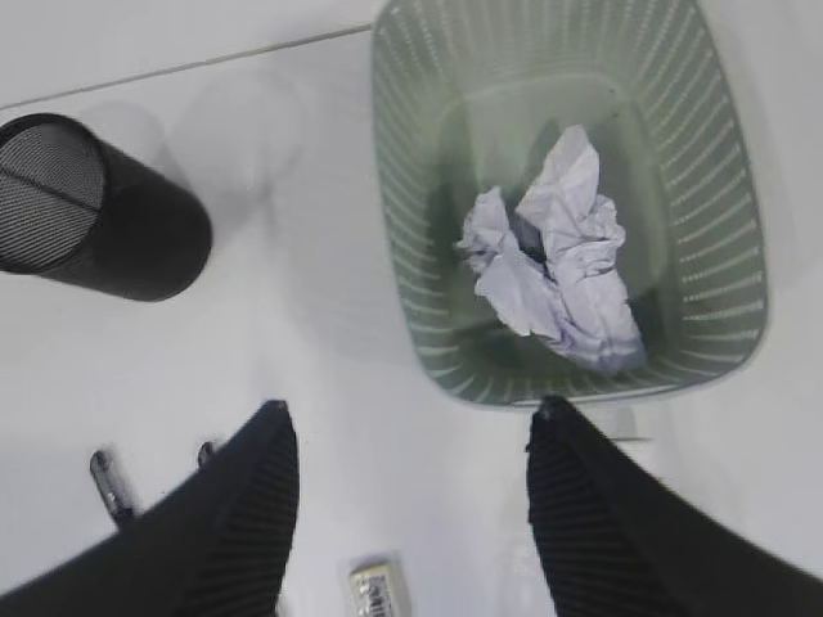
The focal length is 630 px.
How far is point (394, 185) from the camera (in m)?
0.311
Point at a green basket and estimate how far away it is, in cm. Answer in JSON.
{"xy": [418, 296], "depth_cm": 30.5}
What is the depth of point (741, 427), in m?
0.328
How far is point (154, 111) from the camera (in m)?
0.419
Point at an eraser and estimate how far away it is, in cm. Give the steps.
Position in the image: (379, 590)
Edges: (351, 594), (405, 585)
Apparent size = √((405 - 351)² + (594 - 585)²) = 55 px
True size ≈ 2.9 cm
Distance = focal length · true size / apparent size = 630 · 2.9 / 55 = 33.2 cm
